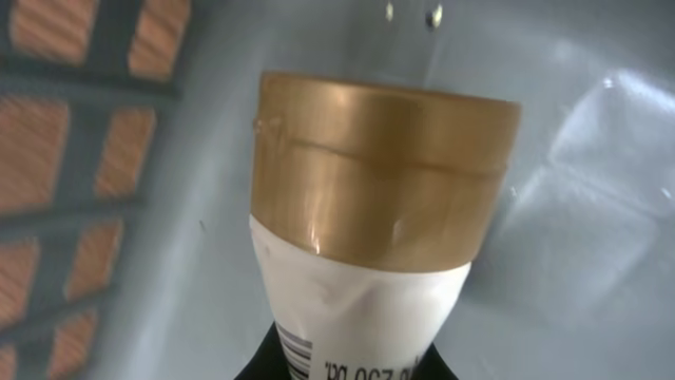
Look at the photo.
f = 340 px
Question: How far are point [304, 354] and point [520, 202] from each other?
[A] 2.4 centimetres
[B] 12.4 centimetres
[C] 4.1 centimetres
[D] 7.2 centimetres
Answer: D

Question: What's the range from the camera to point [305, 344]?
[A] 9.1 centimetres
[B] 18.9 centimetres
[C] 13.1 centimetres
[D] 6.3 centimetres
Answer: D

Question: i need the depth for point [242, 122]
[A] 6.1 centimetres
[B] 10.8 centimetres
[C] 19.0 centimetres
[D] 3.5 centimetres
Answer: B

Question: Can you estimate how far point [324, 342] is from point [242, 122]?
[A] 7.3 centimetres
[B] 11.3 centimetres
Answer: A

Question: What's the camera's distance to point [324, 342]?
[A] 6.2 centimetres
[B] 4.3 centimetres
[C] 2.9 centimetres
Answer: A

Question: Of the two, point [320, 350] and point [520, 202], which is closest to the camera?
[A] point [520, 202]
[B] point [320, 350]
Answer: B

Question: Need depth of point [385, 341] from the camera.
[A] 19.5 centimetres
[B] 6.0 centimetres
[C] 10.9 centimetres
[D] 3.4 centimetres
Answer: B

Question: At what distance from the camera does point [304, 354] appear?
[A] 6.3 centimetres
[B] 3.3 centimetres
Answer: A

